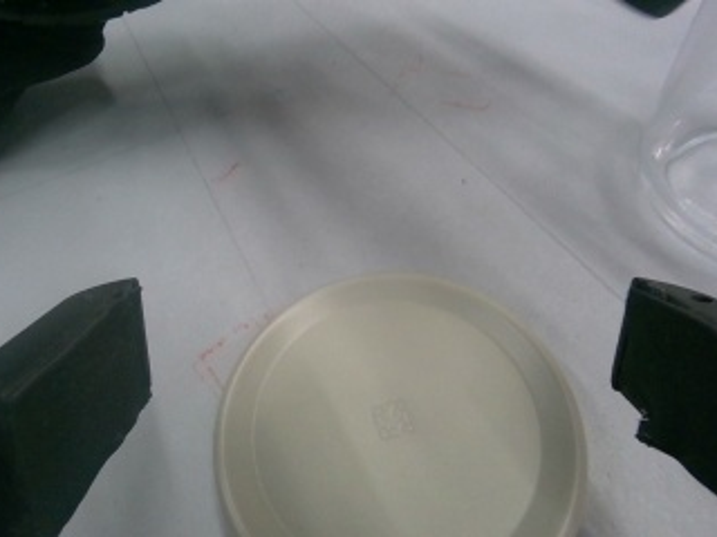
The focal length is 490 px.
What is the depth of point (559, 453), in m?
0.101
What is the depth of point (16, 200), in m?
0.200
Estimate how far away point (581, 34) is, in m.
0.232
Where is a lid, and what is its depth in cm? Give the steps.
Location: (399, 430)
Edge pixels: (222, 406), (574, 406)
Apparent size = 574 - 222 = 352 px
Physical size: about 8.0 cm
Depth = focal length * physical size / apparent size = 490 * 8.0 / 352 = 11.1 cm
